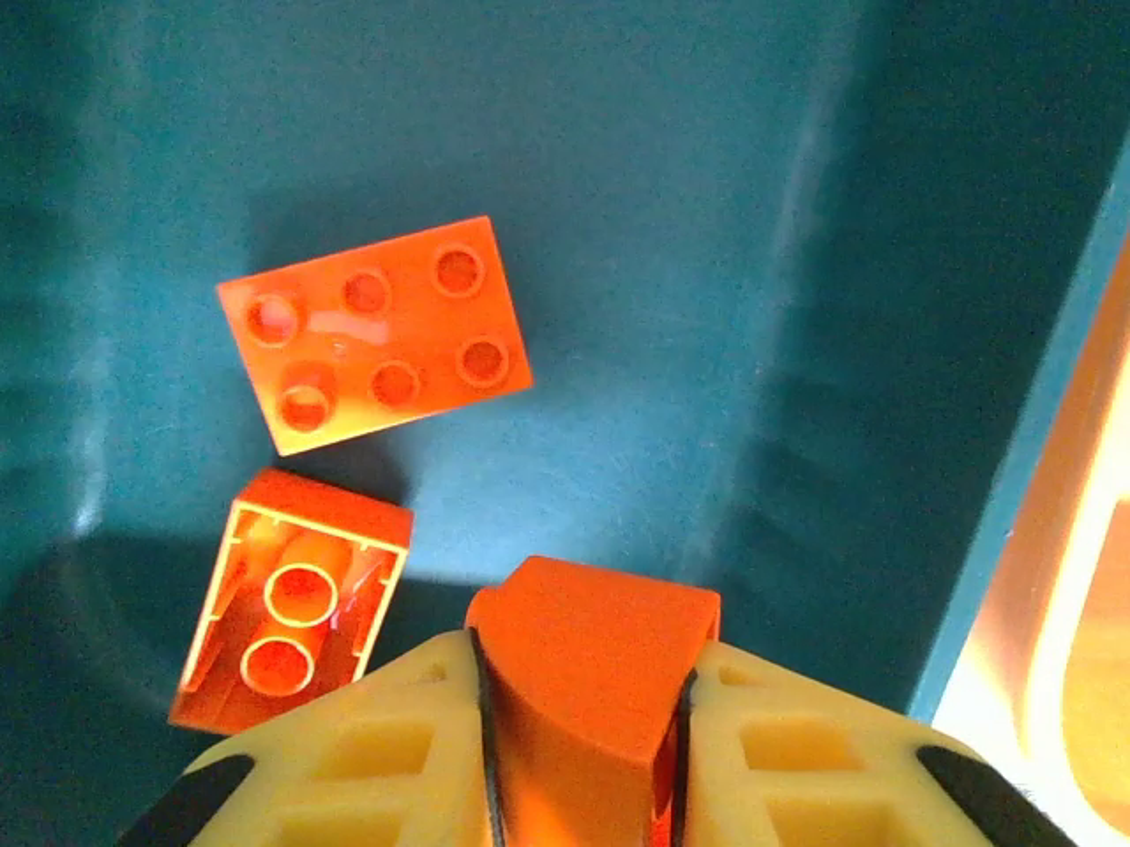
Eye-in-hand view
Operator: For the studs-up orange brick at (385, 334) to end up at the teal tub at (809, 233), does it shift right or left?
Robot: right
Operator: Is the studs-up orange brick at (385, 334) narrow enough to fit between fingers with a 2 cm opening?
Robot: No.
